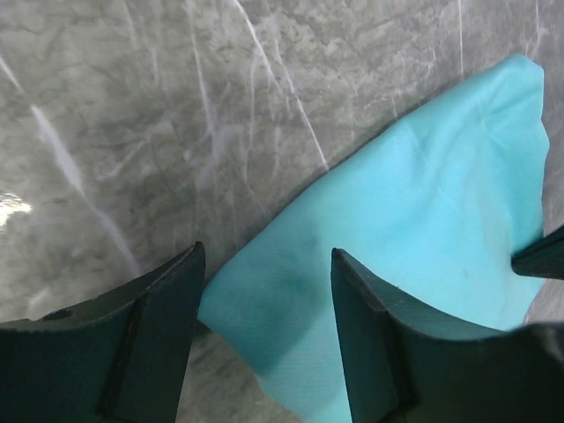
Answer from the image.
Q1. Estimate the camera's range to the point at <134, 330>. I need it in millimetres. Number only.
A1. 81

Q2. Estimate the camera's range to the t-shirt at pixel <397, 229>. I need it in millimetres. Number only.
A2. 190

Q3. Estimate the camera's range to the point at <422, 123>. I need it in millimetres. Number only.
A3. 199

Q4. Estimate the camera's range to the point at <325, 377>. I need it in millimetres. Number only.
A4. 164

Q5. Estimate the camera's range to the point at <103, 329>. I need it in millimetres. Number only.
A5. 67

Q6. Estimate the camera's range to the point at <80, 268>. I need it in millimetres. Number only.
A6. 131

